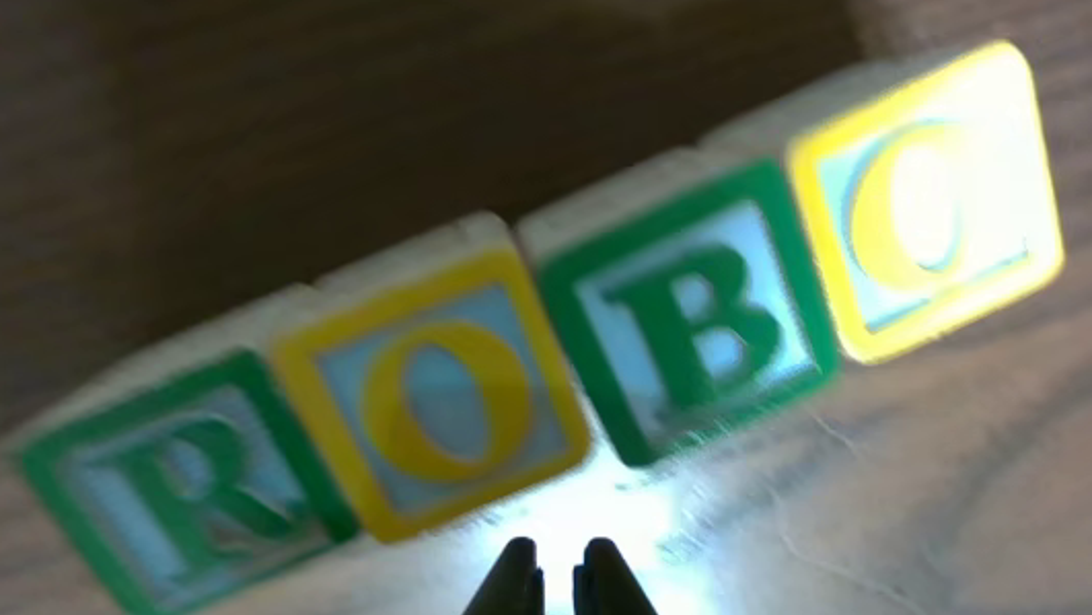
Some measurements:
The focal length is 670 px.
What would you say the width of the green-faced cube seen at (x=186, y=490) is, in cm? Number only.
2.9
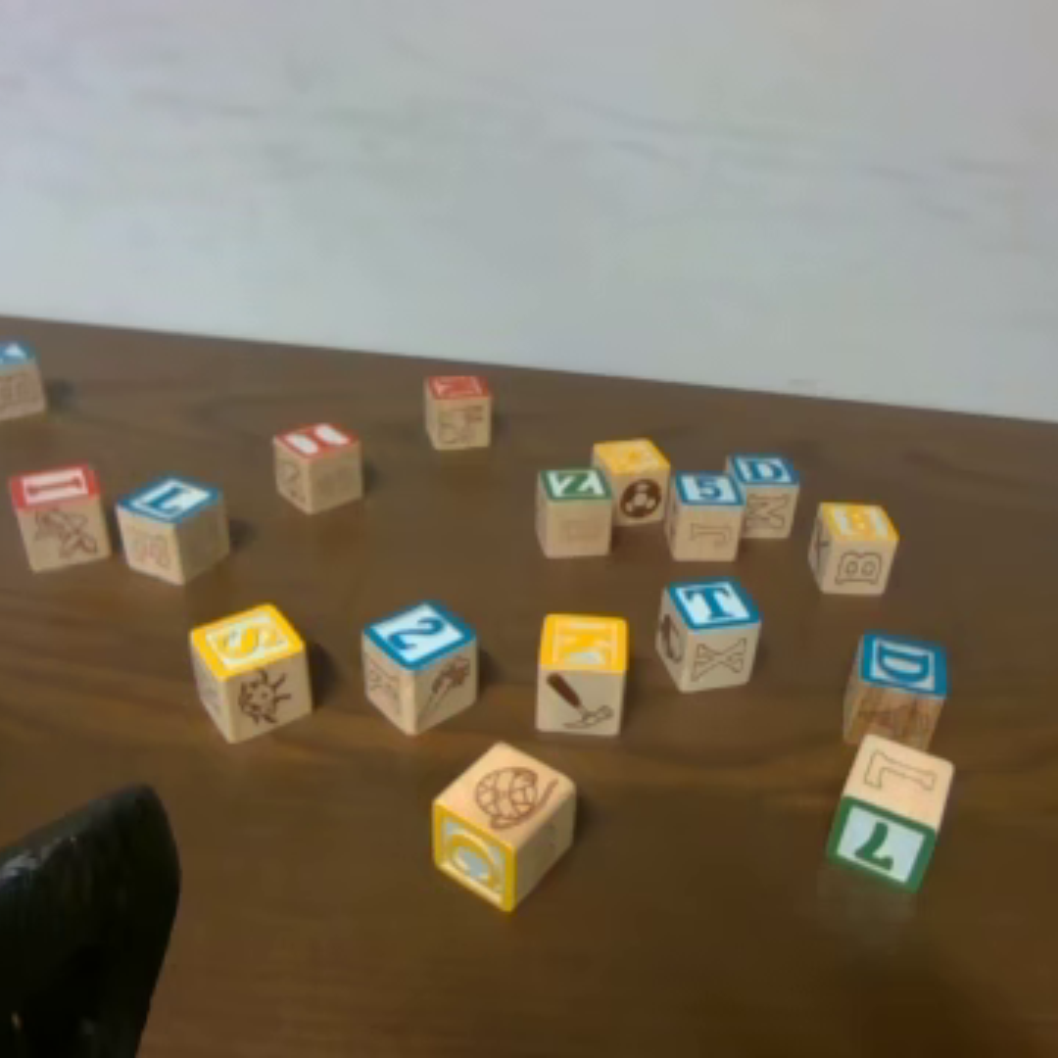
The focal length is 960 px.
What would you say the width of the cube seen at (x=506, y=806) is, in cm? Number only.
3.8
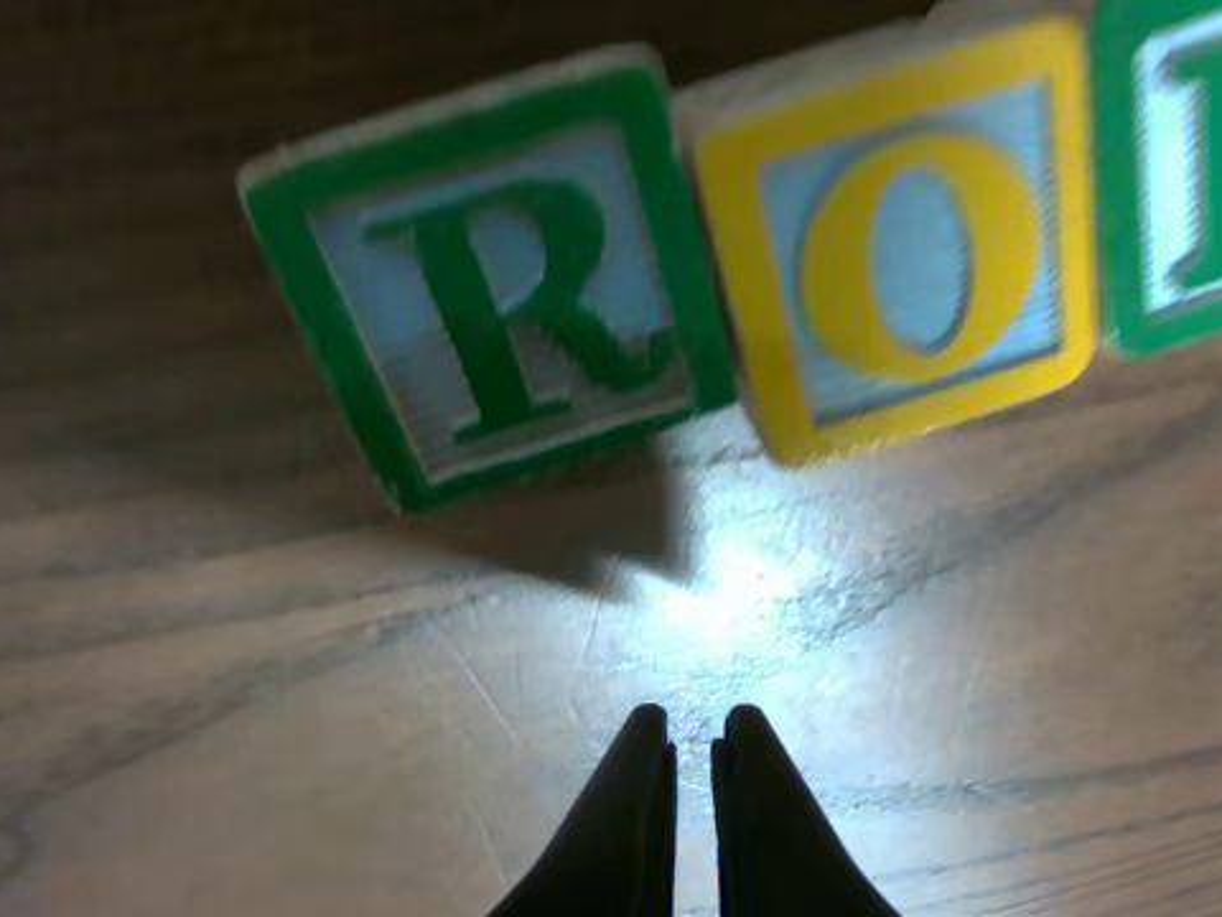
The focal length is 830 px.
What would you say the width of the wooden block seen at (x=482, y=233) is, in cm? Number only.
3.0
